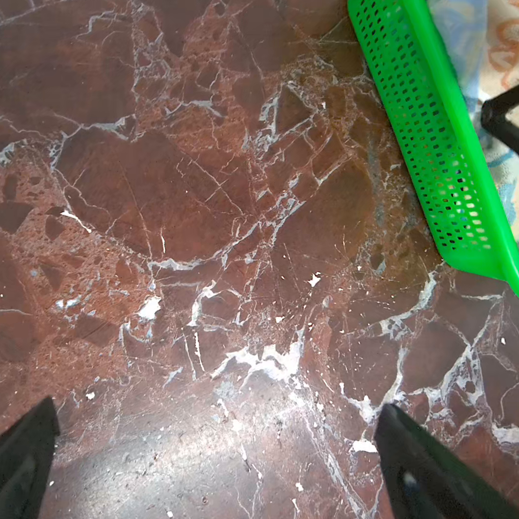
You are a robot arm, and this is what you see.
Side offset from my fingertips to the green basket at pixel <407, 97>?

Right 7.1 in

Along the gripper frame's vertical axis, how far is the green basket at pixel <407, 97> from where the gripper points?

Up 2.3 in

